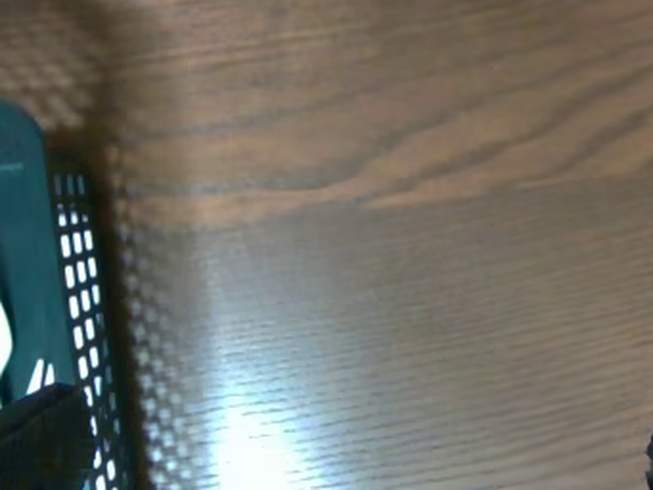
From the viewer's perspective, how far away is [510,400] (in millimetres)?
311

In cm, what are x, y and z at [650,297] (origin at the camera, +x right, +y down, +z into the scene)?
(16.4, 2.7, 30.5)

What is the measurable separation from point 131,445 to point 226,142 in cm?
15.5

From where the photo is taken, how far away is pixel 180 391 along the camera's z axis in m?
0.312

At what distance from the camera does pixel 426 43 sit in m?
0.295

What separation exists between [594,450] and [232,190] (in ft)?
0.736

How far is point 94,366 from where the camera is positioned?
0.893 feet

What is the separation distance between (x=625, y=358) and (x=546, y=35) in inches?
6.58

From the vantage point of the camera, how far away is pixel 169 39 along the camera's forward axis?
11.68 inches

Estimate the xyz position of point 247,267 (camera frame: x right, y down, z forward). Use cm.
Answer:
(-3.7, 1.0, 30.6)

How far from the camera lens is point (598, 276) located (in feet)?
0.998

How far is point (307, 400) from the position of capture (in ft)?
1.023

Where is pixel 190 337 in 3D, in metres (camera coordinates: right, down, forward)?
(-0.065, 0.045, 0.310)

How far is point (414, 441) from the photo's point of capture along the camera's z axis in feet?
1.027

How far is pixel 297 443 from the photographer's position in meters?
0.314

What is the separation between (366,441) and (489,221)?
0.411 feet

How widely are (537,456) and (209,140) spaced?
0.744 feet

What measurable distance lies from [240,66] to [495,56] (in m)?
0.124
